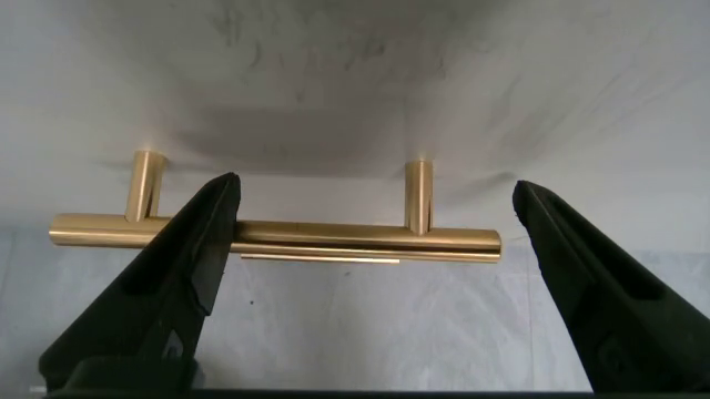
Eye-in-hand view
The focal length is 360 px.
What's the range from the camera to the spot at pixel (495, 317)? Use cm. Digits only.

50.9

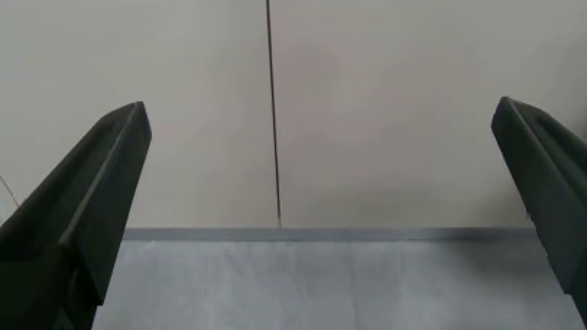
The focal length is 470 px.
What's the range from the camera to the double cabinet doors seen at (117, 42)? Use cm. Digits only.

49.4

